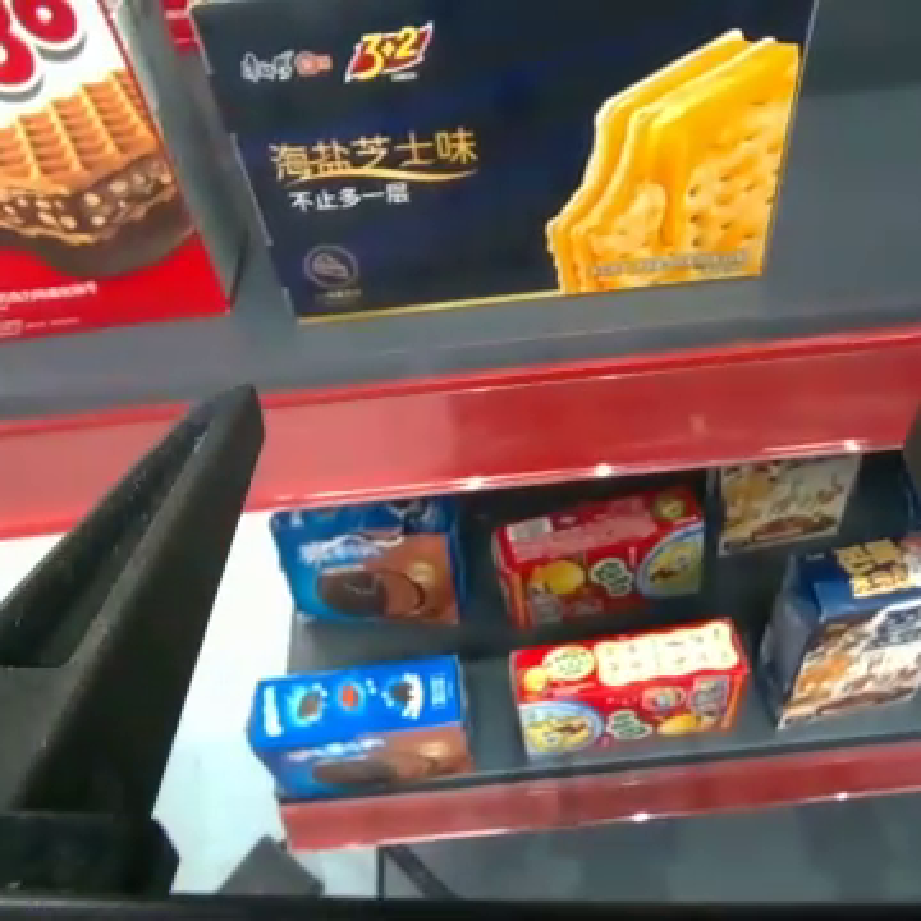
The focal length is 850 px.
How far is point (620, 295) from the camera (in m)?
0.266
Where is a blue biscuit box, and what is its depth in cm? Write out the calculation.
Position in the image: (354, 727)
Opposite edges: (252, 742), (465, 716)
Size in the image = √((465 − 252)² + (742 − 716)²) = 215 px
True size ≈ 12.7 cm
Distance from the camera = focal length × true size ÷ size in the image = 850 × 12.7 ÷ 215 = 50.2 cm
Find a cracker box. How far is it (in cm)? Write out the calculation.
Position in the image: (507, 152)
Opposite edges: (241, 158), (781, 158)
Size in the image = 781 − 241 = 540 px
True size ≈ 14.8 cm
Distance from the camera = focal length × true size ÷ size in the image = 850 × 14.8 ÷ 540 = 23.3 cm
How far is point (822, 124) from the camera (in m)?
0.328
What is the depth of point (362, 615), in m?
0.597
